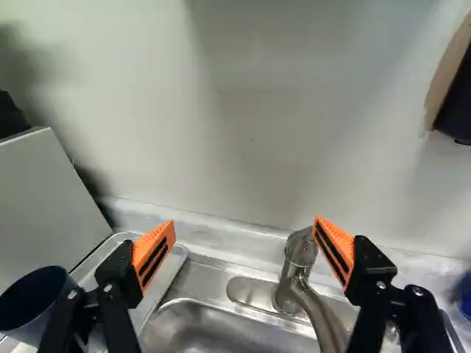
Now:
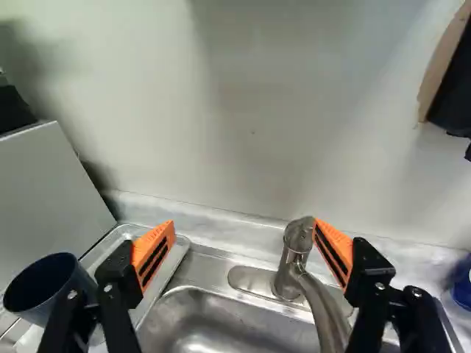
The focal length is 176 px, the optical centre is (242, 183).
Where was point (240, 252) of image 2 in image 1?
[240, 262]
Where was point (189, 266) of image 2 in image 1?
[187, 277]
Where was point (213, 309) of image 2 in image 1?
[212, 321]
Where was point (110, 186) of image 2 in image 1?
[106, 193]
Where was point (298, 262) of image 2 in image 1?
[300, 277]
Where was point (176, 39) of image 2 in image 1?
[174, 44]
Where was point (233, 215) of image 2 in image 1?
[232, 223]
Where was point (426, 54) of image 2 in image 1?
[434, 60]
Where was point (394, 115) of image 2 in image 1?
[400, 122]
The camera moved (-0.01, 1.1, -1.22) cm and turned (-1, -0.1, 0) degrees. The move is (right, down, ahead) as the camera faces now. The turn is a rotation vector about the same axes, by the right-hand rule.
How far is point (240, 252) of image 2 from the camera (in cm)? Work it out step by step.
In image 1: (240, 262)
Lens distortion: small
Without the rotation = (240, 262) rotated by (1, 0.1, 0) degrees = (240, 258)
Shift in y = 258 - 252 = 6 px, too small to triangulate
Estimated depth ≈ 45.9 cm
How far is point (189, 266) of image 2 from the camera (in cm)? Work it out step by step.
In image 1: (187, 277)
Lens distortion: small
Without the rotation = (187, 277) rotated by (1, 0.1, 0) degrees = (188, 273)
Shift in y = 273 - 266 = 7 px, too small to triangulate
Estimated depth ≈ 42.8 cm
